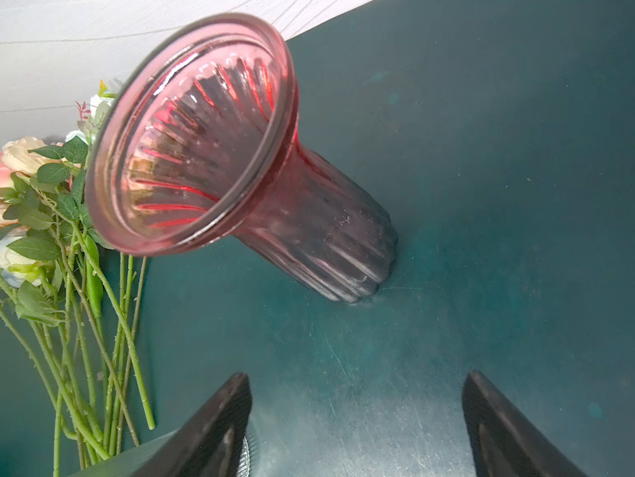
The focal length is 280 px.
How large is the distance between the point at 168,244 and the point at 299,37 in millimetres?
463

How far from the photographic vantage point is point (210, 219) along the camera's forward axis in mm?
104

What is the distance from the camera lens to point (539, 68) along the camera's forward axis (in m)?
0.27

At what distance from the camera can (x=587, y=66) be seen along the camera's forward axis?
252 mm

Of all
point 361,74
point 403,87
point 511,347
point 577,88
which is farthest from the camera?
point 361,74

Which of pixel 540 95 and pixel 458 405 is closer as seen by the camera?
pixel 458 405

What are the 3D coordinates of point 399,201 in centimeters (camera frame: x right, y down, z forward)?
(9.3, -3.9, 30.0)

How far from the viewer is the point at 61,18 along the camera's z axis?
18.56 inches

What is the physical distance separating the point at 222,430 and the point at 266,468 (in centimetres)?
24.5

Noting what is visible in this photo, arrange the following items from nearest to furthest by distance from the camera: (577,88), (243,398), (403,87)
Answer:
(243,398) < (577,88) < (403,87)

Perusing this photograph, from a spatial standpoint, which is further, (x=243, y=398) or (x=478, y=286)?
(x=478, y=286)

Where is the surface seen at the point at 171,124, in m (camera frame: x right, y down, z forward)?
(-0.076, -0.056, 0.155)

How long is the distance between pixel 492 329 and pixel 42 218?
600mm

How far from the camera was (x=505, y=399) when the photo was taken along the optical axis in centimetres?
7.6

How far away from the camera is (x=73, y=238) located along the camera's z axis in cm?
44.8

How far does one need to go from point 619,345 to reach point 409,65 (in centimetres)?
34.8

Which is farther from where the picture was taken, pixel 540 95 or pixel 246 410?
pixel 540 95

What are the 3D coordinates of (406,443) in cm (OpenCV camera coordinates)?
(7.9, 16.6, 23.6)

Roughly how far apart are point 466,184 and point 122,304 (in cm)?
47.5

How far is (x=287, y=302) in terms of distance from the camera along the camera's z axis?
0.33 metres

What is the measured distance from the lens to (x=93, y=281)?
44.8 cm

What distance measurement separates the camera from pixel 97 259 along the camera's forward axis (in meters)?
0.45

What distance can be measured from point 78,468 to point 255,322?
0.29 meters
